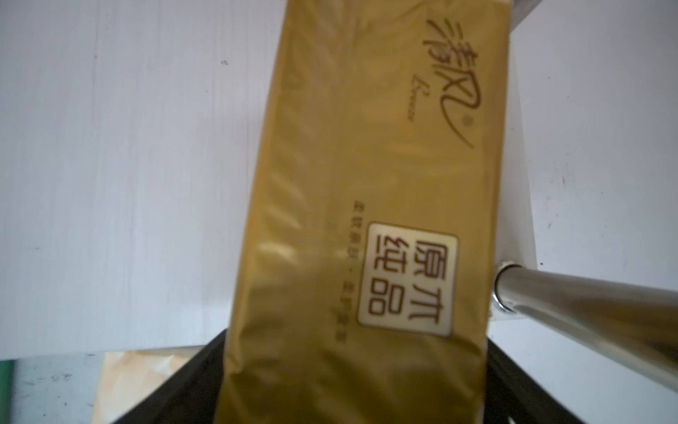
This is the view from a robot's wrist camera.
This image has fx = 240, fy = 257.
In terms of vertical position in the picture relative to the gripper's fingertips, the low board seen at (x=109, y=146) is further up.
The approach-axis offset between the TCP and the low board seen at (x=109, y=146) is 0.08 metres.
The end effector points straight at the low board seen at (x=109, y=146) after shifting 0.14 metres to the left and 0.06 metres up.
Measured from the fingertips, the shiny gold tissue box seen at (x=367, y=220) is 0.06 metres away.
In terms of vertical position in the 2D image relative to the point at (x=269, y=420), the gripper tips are further up.
